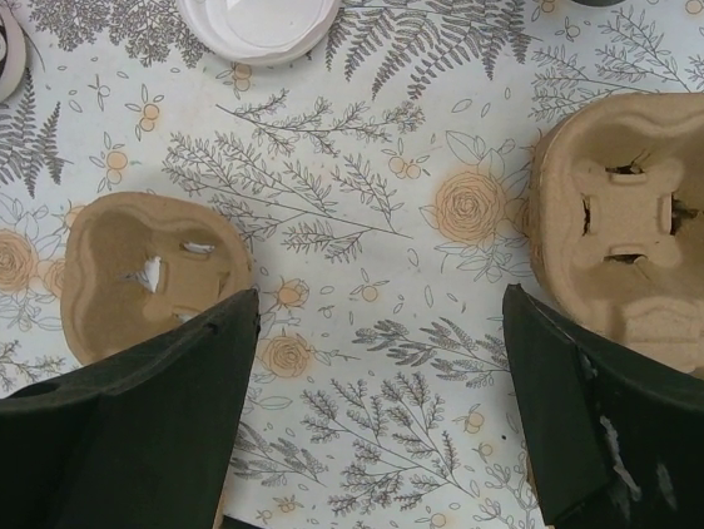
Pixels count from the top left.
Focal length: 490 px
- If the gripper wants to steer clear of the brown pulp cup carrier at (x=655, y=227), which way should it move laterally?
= left
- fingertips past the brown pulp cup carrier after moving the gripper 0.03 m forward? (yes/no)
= no
